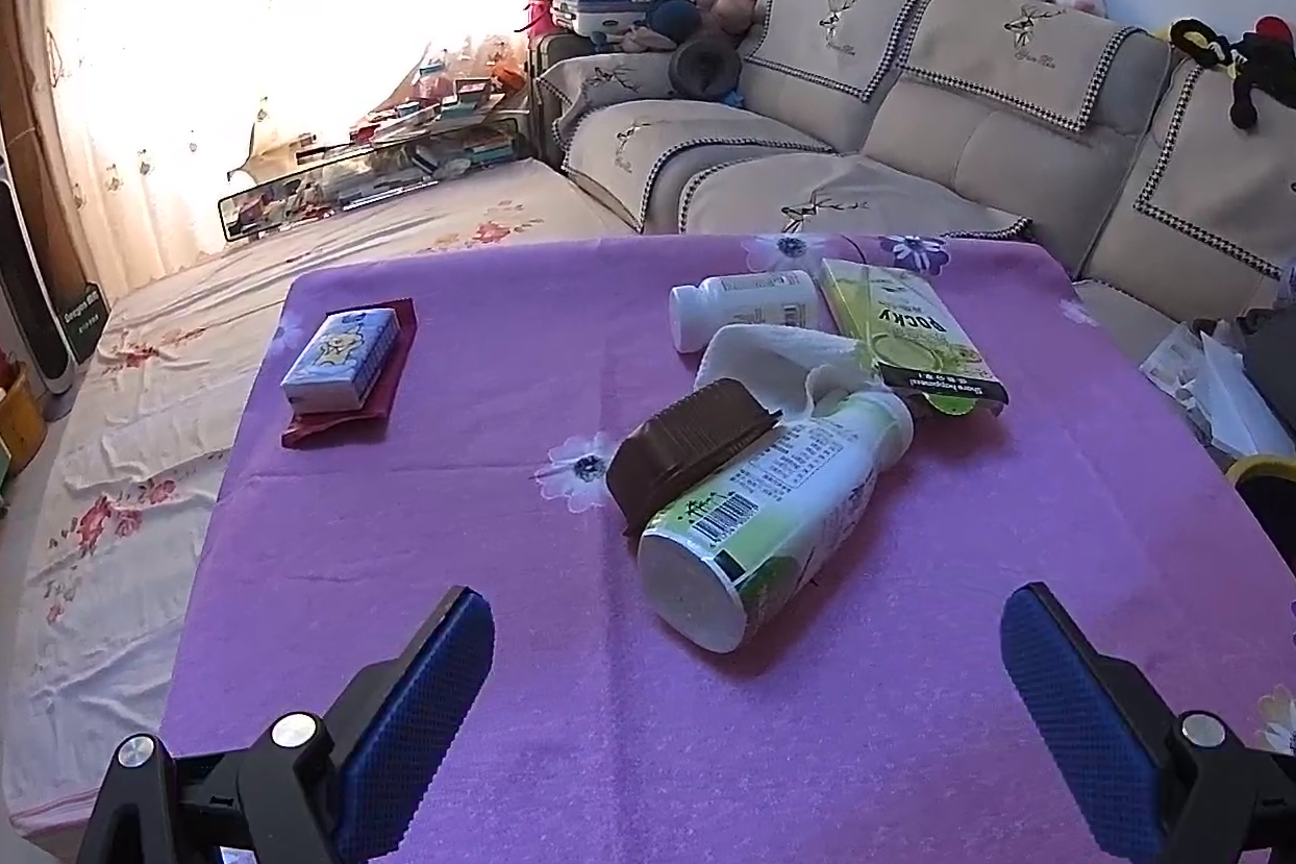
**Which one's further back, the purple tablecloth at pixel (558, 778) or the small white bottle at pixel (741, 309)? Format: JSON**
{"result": "small white bottle"}

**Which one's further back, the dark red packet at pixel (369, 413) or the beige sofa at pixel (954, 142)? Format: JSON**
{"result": "beige sofa"}

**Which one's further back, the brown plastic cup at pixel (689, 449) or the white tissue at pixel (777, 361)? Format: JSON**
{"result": "white tissue"}

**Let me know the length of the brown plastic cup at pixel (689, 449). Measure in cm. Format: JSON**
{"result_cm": 7.2}

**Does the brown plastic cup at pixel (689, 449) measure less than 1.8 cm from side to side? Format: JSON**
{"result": false}

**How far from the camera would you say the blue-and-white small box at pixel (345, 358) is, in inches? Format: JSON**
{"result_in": 12.6}

